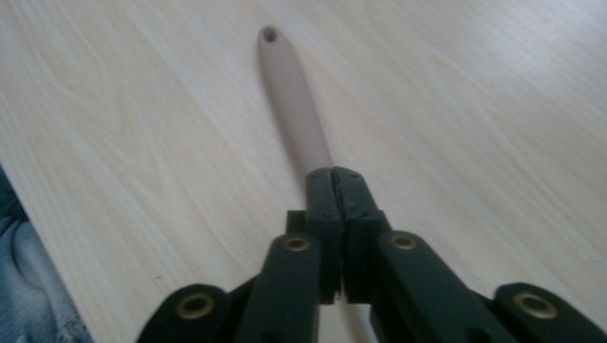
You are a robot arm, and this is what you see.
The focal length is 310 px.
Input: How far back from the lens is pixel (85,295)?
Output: About 15.4 cm.
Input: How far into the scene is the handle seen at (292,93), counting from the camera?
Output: About 19.4 cm.
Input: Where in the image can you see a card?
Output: I can't spot any card.
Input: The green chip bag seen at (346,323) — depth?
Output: This photo doesn't show any green chip bag.
